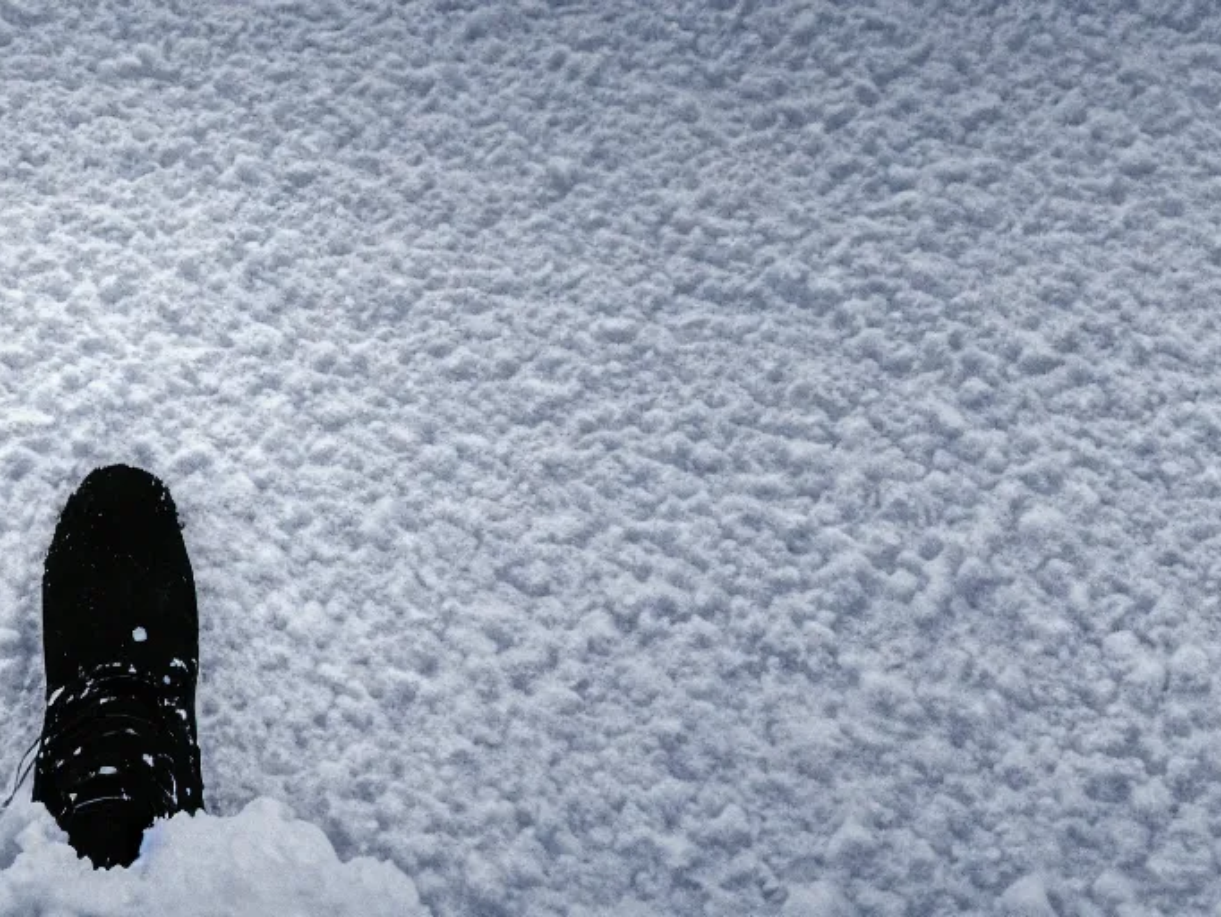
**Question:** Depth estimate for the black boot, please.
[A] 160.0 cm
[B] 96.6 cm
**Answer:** B

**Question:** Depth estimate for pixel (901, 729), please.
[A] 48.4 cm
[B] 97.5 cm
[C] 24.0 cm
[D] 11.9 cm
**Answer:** B

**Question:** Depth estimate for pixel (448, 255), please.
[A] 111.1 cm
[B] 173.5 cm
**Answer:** A

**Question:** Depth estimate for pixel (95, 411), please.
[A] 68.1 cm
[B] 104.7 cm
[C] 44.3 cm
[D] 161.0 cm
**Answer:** B

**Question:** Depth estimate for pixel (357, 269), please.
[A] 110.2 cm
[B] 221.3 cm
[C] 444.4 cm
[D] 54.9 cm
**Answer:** A

